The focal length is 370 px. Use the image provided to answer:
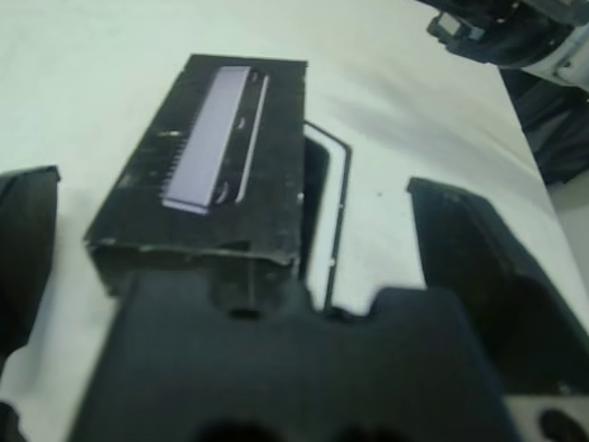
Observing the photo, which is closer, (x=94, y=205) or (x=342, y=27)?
(x=94, y=205)

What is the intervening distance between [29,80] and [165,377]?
0.491ft

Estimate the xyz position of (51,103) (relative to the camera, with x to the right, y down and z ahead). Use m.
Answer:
(-0.095, -0.046, 0.138)

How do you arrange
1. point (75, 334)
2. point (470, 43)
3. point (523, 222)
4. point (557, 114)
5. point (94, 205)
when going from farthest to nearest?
point (557, 114) > point (523, 222) > point (470, 43) > point (94, 205) > point (75, 334)

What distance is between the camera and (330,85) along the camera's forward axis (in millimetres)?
271

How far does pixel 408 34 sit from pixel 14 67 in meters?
0.443

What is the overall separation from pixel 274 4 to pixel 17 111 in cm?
24.0

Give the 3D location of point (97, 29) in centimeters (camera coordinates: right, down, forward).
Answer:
(-9.8, -9.5, 17.7)

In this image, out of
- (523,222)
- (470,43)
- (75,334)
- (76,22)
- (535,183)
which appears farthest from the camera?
(535,183)

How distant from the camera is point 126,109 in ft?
0.514

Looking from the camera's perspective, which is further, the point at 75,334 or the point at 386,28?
the point at 386,28

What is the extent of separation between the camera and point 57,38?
0.159 metres

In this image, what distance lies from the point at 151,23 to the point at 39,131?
4.26 inches

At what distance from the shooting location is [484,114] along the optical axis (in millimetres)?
430

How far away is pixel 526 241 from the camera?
0.289 metres

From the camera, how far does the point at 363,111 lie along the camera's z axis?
0.275 metres

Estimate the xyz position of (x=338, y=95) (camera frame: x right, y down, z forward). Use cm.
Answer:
(3.1, -9.0, 26.8)

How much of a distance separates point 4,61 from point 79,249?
0.089 meters

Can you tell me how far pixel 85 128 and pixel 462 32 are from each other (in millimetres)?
232

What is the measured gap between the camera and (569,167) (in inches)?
61.07

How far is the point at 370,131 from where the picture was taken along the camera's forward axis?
261mm

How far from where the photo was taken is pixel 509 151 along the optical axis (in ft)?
1.310

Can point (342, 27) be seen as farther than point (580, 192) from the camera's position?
No
